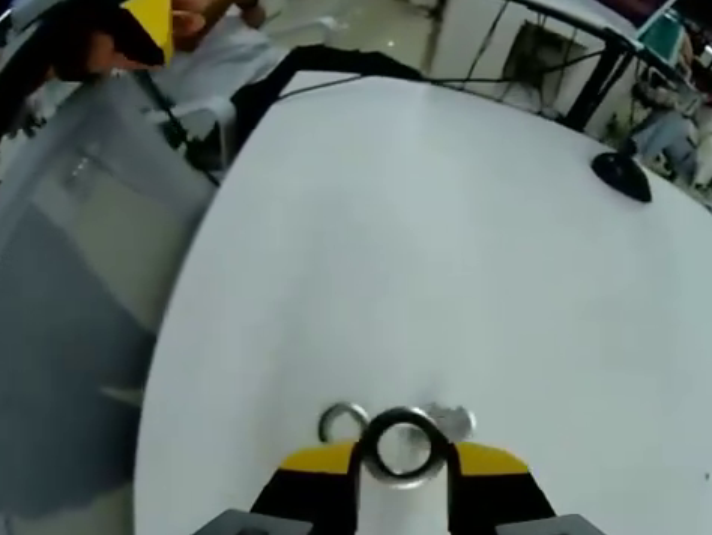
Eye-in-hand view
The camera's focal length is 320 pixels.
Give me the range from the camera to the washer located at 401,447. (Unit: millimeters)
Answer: About 180 millimeters
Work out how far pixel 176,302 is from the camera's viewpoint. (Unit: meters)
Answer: About 0.227 meters
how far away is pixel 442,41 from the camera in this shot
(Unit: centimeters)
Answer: About 167.0 centimeters
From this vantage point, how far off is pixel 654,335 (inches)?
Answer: About 8.4 inches
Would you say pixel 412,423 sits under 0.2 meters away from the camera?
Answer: Yes
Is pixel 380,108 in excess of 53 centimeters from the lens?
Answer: No
